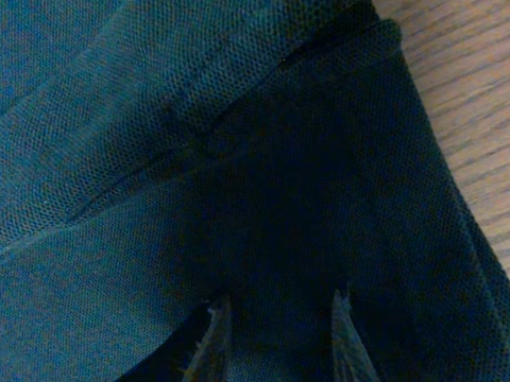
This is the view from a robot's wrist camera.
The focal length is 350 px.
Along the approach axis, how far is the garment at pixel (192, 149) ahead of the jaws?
18 millimetres
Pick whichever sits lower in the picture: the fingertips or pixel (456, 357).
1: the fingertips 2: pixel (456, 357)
2
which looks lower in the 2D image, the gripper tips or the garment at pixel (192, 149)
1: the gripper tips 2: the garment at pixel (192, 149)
1
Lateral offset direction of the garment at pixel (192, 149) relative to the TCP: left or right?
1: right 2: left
2
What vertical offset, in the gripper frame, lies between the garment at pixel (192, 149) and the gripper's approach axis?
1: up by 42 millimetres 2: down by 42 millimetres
1
